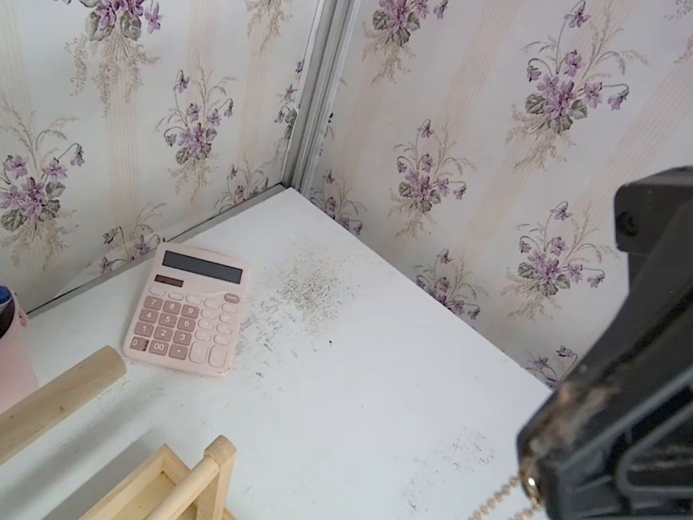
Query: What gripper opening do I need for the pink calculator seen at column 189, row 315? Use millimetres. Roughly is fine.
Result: 120 millimetres.
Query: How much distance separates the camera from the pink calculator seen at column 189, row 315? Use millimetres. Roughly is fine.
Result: 560 millimetres.
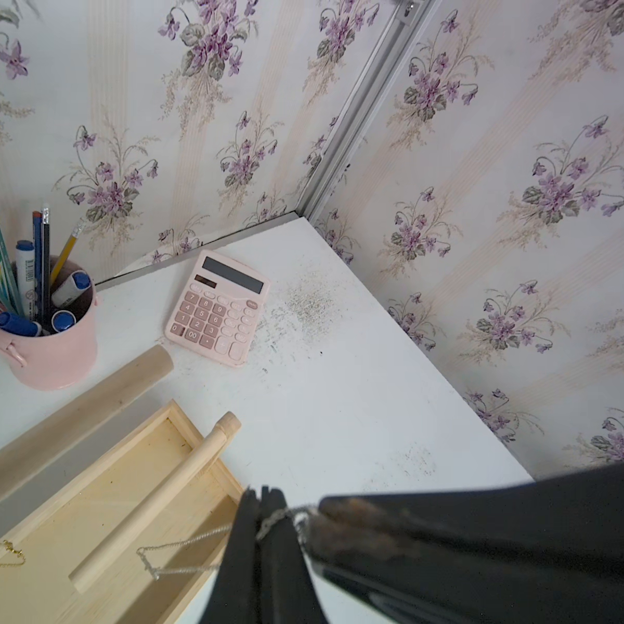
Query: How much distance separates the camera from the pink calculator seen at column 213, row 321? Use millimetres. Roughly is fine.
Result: 503 millimetres.
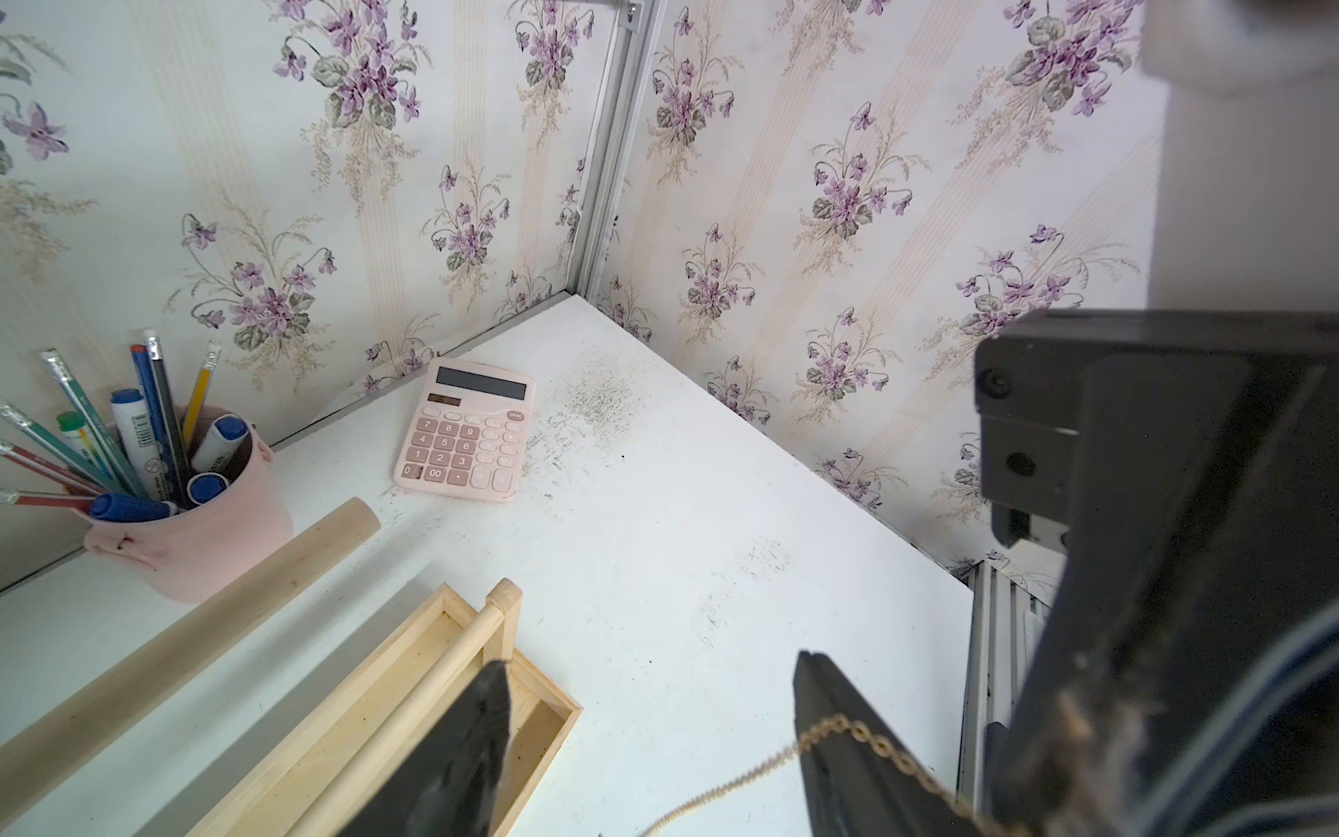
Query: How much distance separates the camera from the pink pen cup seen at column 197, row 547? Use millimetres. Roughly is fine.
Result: 317 millimetres.
